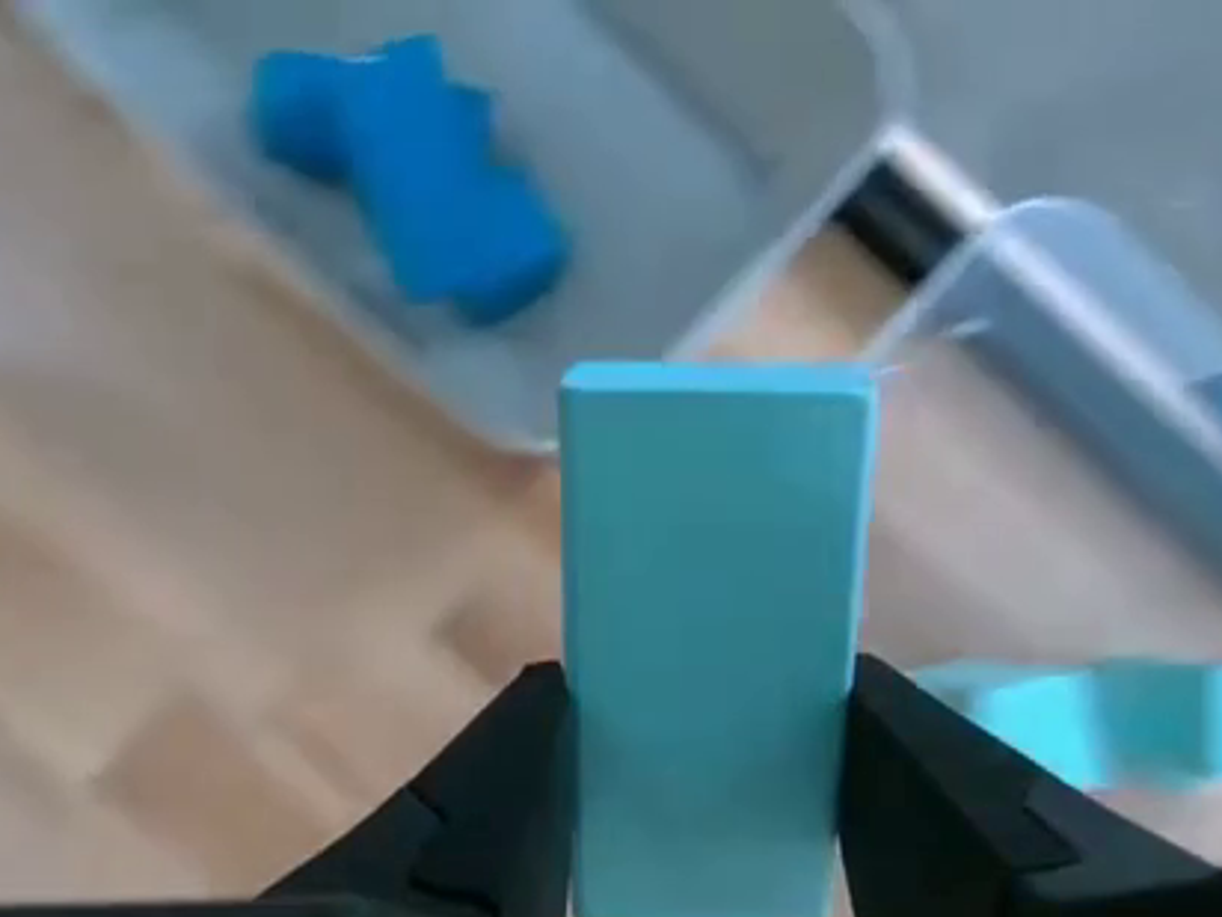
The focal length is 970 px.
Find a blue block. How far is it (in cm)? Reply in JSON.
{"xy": [713, 455], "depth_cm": 9.1}
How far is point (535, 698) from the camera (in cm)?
9.6
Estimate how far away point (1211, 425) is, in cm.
26.9
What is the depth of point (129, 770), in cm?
27.1
